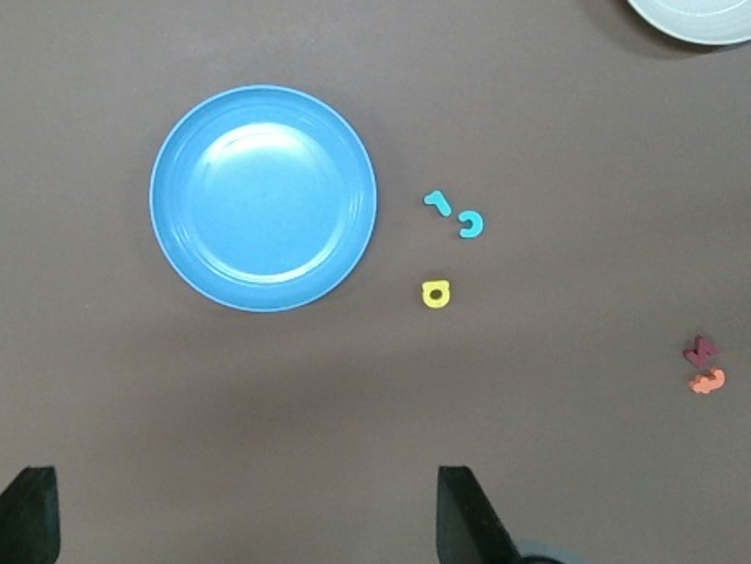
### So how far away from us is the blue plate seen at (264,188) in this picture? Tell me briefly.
Depth: 57.3cm.

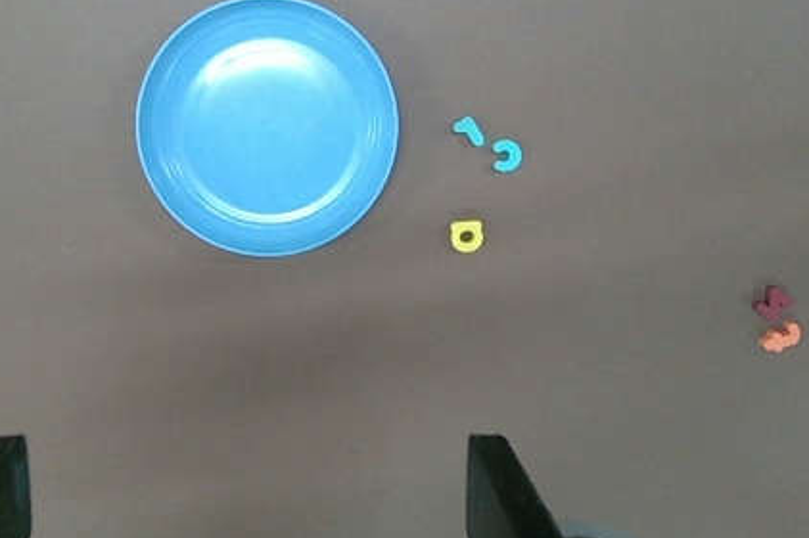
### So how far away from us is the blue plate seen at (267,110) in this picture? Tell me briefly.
Depth: 57.2cm.

